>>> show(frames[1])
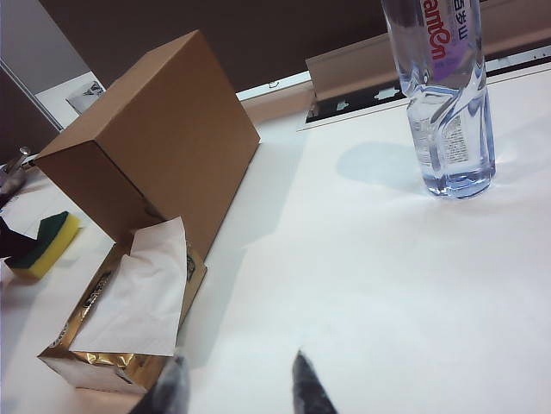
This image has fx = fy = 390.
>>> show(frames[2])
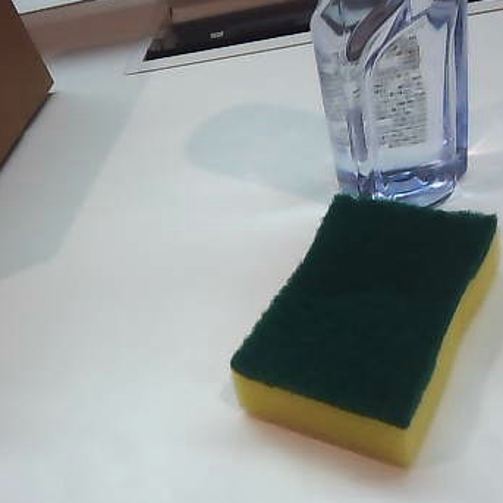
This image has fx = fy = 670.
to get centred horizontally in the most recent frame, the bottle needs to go left.
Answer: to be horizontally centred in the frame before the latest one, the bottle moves left.
